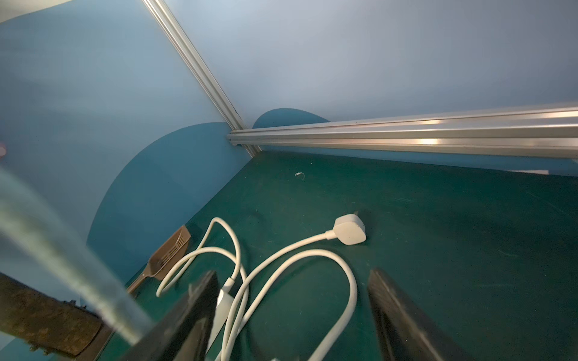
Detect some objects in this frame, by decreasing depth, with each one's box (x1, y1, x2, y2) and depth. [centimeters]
- brown slotted spatula: [127, 225, 191, 294], 45.5 cm
- white power extension cord: [156, 214, 366, 361], 25.4 cm

